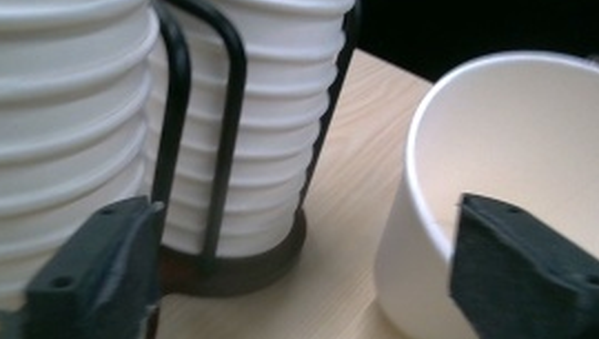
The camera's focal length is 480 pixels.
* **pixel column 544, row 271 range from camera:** 7.7 centimetres
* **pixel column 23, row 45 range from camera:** 8.9 centimetres
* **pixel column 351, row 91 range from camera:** 45.2 centimetres
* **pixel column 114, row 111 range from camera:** 11.5 centimetres
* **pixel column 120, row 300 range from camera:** 7.6 centimetres
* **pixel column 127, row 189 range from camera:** 13.6 centimetres
